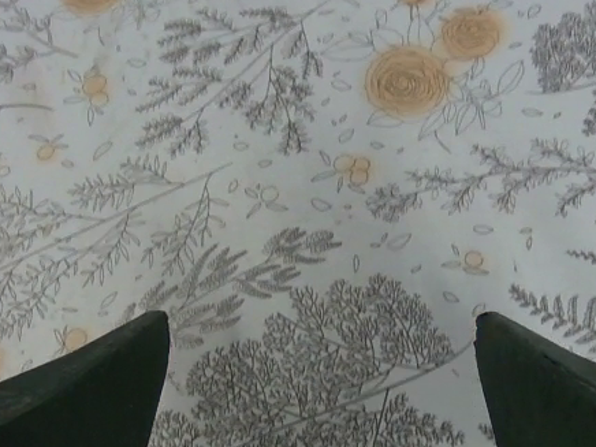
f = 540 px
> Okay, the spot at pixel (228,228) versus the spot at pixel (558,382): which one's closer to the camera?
the spot at pixel (558,382)
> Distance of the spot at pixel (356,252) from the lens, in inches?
9.1 inches
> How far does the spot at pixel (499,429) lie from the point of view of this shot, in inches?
4.9 inches
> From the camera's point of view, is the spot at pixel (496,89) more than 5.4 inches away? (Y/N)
Y
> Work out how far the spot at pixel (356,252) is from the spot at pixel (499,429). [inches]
4.6 inches
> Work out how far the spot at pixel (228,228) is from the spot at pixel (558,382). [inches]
6.7 inches
